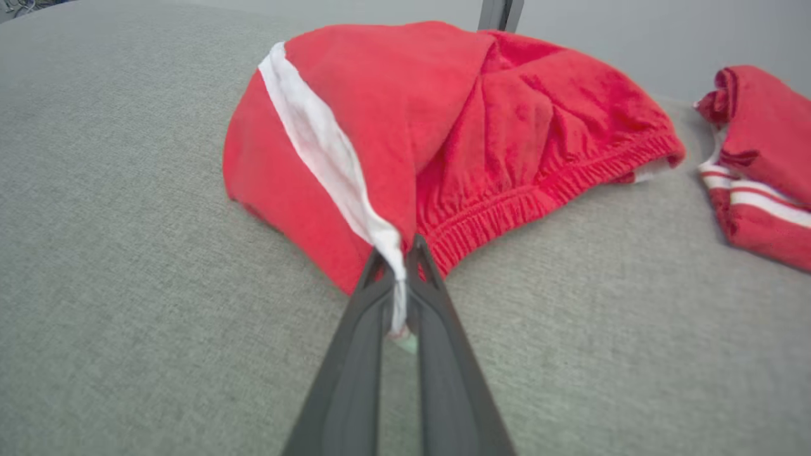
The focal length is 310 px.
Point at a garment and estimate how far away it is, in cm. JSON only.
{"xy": [429, 128], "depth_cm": 12.2}
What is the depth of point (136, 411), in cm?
10.7
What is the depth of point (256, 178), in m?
0.149
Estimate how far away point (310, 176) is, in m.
0.134
